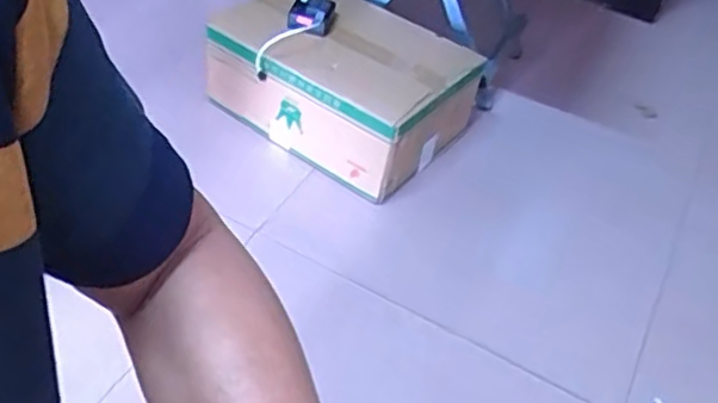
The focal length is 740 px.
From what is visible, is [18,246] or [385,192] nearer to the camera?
[18,246]

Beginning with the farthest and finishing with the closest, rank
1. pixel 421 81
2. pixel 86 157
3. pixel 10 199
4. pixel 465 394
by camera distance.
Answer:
pixel 421 81 > pixel 465 394 > pixel 86 157 > pixel 10 199

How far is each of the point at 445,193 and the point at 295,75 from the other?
0.38 m

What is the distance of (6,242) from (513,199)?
1.28 meters

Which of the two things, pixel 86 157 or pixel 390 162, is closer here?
pixel 86 157

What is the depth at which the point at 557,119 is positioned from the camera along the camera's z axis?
153.5cm

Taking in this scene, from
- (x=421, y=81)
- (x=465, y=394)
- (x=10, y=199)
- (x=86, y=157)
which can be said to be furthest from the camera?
(x=421, y=81)

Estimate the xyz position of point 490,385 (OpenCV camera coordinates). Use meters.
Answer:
(0.192, 0.269, 1.127)

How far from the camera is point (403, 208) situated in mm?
1359

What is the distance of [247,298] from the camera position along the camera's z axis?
35.5cm

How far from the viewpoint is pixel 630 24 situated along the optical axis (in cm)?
180.1

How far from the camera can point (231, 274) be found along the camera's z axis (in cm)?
36.4

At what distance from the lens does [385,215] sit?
137.9 centimetres

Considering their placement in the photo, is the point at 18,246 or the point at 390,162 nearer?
the point at 18,246

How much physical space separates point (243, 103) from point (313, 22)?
0.645ft

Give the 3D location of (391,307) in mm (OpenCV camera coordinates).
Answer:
(48, 159, 1142)

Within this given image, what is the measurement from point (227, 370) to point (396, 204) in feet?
3.40

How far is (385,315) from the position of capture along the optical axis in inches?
45.57

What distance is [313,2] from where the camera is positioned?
1314 millimetres

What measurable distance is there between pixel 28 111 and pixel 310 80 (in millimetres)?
984

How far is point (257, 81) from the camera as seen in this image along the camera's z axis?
128.4cm

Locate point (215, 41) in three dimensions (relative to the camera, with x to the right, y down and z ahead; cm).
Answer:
(-25.7, -28.7, 130.4)

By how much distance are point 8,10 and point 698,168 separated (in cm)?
155.8
